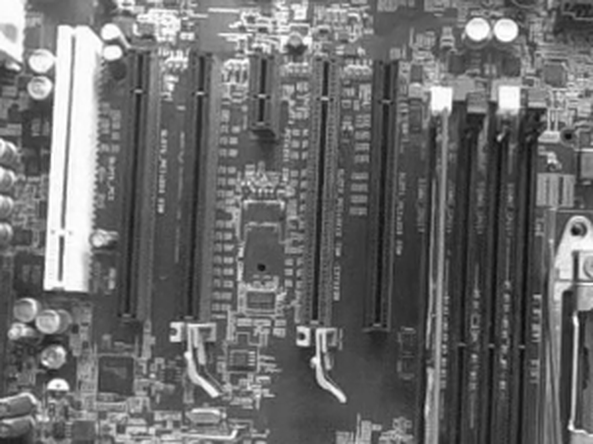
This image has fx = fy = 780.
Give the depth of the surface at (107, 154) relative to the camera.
Around 0.281 m.

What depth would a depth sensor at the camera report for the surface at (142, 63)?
I'd estimate 0.273 m.

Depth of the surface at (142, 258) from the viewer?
That's 0.269 m.

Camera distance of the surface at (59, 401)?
Close to 0.272 m.

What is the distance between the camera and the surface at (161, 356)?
The surface at (161, 356) sits about 0.270 m away.

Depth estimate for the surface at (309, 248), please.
It's 0.262 m away.

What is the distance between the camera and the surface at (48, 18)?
About 0.290 m.

